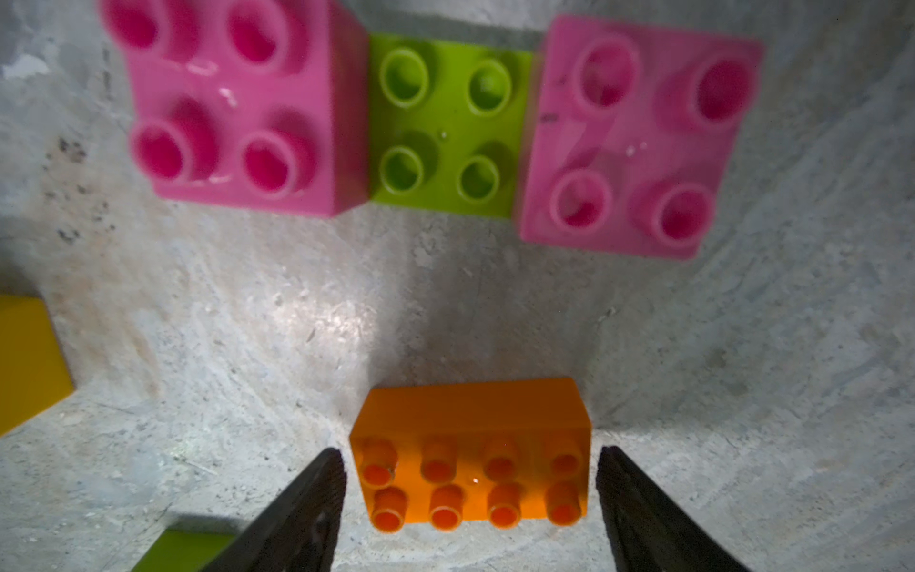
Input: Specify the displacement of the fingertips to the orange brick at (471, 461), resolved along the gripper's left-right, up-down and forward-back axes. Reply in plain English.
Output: 0.0 inches right, 0.3 inches up and 0.2 inches back to reach the orange brick at (471, 461).
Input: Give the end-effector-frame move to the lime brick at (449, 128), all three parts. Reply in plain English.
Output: That's 0.2 inches left, 3.3 inches up and 0.4 inches forward.
